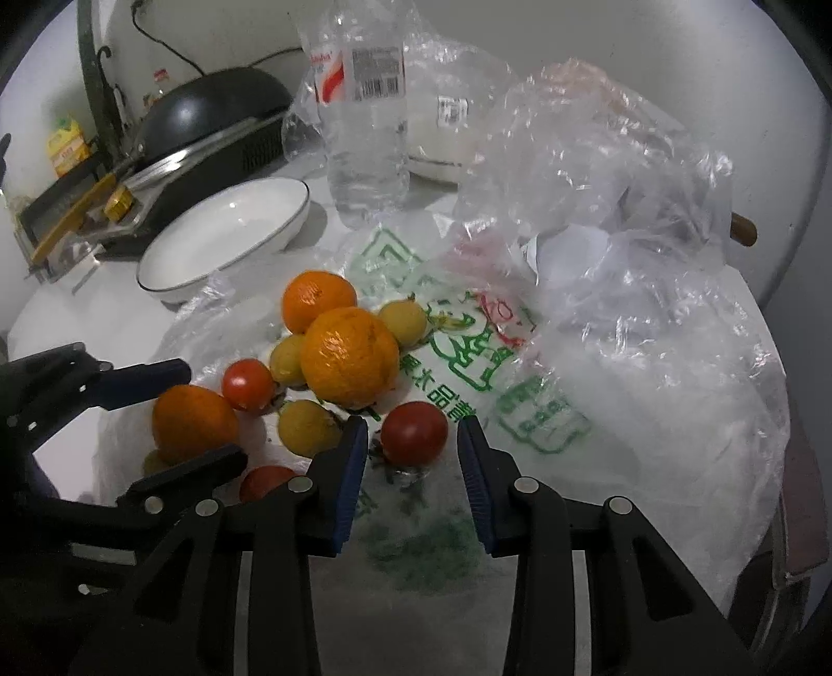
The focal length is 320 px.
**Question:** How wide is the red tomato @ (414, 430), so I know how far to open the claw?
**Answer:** 0.025 m

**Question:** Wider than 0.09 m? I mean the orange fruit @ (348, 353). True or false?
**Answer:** false

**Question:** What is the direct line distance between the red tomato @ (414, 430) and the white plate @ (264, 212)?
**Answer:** 0.267 m

